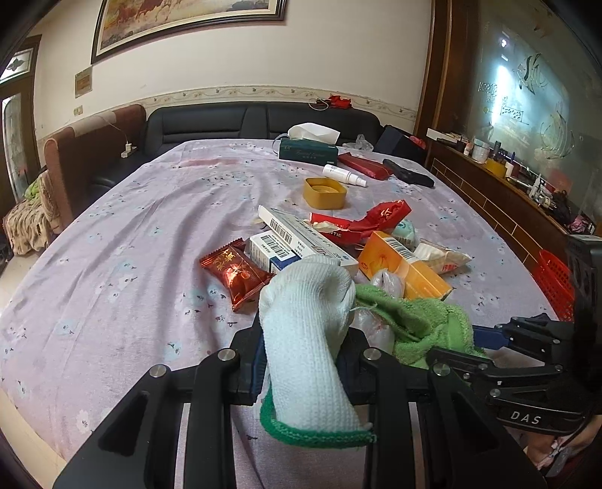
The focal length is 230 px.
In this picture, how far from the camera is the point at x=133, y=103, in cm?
133.7
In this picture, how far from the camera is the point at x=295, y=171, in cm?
49.8
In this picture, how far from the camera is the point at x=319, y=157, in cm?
53.0
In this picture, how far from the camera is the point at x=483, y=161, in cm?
81.1
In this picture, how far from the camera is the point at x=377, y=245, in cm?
23.9
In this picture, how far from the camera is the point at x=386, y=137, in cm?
131.8
